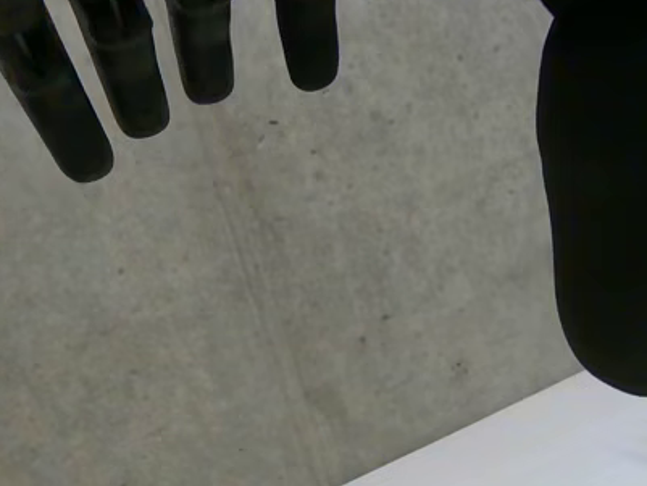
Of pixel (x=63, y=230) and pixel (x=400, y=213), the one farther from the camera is pixel (x=400, y=213).
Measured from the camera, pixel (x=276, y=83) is 0.739 m away.
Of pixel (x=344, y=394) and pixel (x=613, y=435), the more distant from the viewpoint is pixel (x=344, y=394).
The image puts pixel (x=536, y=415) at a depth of 0.746 m.
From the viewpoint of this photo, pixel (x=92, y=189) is 0.663 m away.
